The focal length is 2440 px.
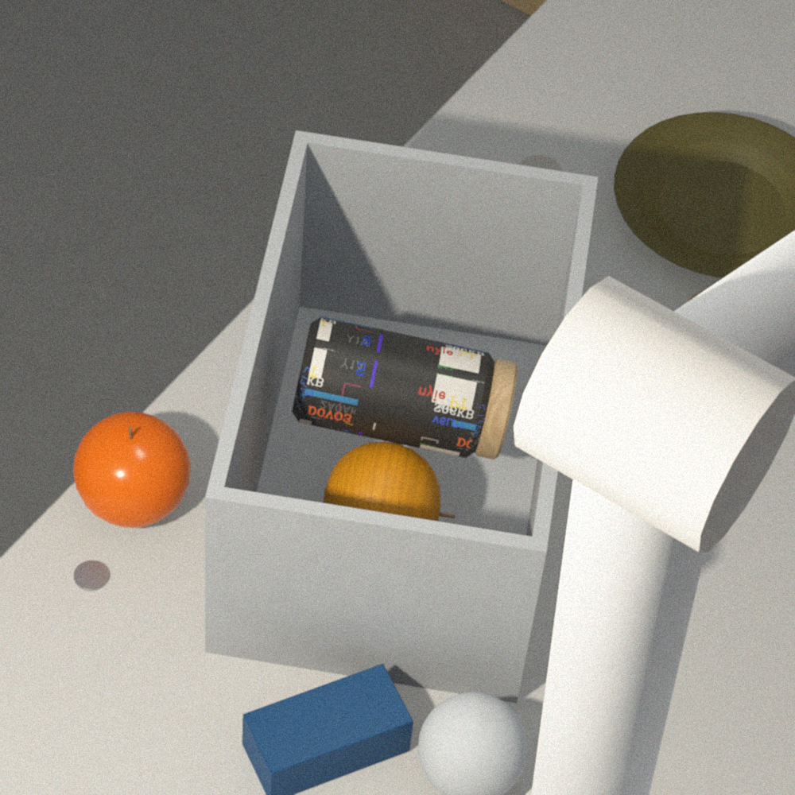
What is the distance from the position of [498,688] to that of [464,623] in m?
0.073

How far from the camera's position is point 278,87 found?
3.008 metres

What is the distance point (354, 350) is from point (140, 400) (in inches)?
46.78

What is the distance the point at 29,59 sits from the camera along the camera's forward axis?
3.011m

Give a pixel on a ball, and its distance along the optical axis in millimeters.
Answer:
[473, 746], 1446 millimeters

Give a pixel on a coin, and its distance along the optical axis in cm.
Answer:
(91, 575), 157.4 cm

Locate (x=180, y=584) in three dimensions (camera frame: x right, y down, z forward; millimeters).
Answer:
(-141, 121, 1577)

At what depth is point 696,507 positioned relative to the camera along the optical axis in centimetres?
86.2

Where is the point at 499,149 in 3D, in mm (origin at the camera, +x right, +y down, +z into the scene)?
(77, -186, 1832)

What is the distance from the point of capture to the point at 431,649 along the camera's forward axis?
4.933ft

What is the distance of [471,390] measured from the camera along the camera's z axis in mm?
1538

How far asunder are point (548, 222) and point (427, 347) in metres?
0.133

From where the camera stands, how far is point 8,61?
300.6cm

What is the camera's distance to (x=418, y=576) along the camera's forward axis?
1.444 meters

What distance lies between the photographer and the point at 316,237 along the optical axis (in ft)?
5.452

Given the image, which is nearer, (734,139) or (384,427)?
(384,427)

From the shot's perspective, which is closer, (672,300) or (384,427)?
(384,427)

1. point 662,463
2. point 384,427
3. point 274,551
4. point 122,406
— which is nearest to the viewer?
point 662,463

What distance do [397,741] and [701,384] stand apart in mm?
675
